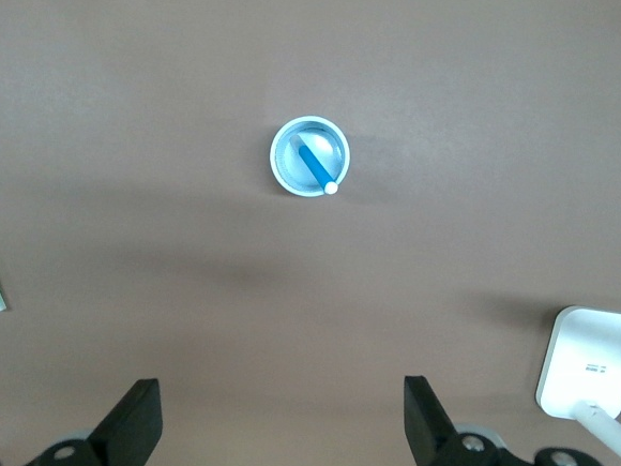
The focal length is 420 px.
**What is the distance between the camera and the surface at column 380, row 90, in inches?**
21.4 in

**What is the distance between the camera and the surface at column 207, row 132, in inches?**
21.9 in

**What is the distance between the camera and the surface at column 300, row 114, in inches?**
21.7 in

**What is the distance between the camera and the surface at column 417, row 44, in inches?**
20.9 in

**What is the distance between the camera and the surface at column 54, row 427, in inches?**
25.2 in

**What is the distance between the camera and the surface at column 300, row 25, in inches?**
20.9 in

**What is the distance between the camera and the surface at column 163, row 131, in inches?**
22.0 in

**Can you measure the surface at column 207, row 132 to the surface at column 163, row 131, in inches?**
2.4 in

